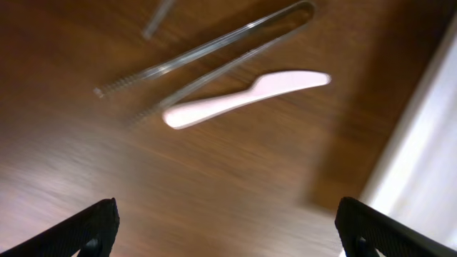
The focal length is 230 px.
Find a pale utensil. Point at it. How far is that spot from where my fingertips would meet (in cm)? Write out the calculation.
Where the fingertips would meet: at (227, 211), depth ≈ 9.5 cm
Pale utensil: at (188, 113), depth ≈ 25.0 cm
Forward = object depth - fingertip depth = 25.0 - 9.5 = 15.5 cm
Right of the fingertips ≈ -4.3 cm
Down from the fingertips ≈ -5.0 cm
Distance = √(forward² + right² + down²) = √(15.5² + (-4.3)² + (-5.0)²) = 16.8 cm
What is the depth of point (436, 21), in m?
0.22
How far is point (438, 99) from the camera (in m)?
0.24
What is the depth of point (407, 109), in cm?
24.1
